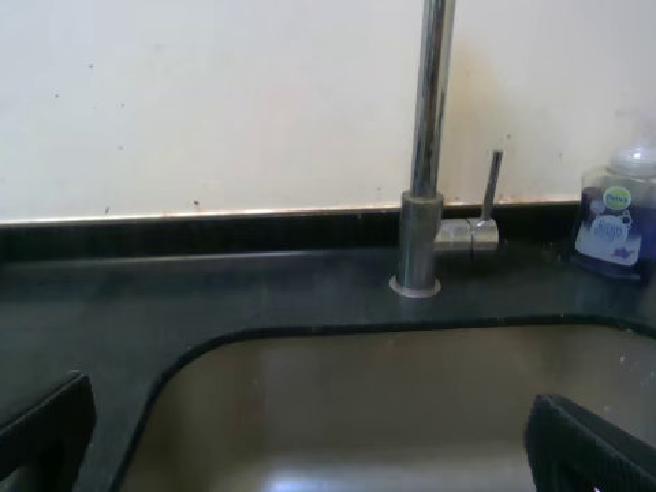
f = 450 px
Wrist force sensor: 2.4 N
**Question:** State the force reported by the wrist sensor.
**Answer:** 2.4 N

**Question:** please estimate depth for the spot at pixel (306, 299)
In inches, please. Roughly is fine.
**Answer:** 16

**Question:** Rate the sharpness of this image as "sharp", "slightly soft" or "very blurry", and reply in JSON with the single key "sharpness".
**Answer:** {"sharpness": "slightly soft"}

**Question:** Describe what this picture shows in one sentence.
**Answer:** A metal faucet stands behind a sink set in a dark countertop, with a pump bottle of purple hand soap at the right and two dark gripper fingers at the lower edges.

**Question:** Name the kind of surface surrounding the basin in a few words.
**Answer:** A dark countertop

